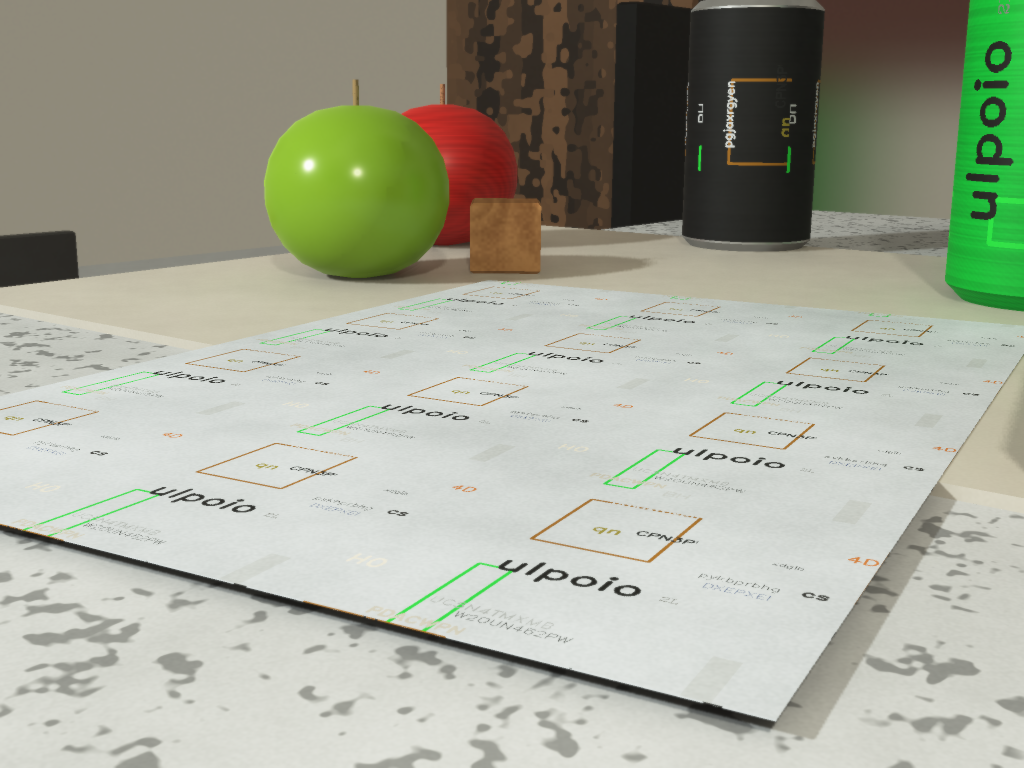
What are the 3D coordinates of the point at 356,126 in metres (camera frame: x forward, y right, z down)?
(0.460, -0.060, -0.100)

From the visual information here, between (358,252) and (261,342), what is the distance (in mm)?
117

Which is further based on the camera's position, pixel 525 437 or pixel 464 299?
pixel 464 299

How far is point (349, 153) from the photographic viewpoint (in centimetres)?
45.5

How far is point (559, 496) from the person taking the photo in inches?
8.53

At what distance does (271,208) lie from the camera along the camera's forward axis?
1.555ft

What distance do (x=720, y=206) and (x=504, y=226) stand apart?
0.462ft

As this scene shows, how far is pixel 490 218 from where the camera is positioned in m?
0.504

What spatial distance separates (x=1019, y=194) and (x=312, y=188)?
10.08 inches

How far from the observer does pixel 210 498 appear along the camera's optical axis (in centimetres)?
21.4

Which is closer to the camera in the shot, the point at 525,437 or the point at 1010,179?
the point at 525,437

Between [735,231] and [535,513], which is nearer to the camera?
[535,513]

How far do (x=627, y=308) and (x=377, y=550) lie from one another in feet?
0.809

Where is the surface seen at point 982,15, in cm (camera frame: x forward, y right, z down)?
(41.8, 16.5, -12.9)

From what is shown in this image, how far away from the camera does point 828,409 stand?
281mm

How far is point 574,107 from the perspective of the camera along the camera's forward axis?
2.190 metres

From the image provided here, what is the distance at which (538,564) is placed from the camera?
0.184m
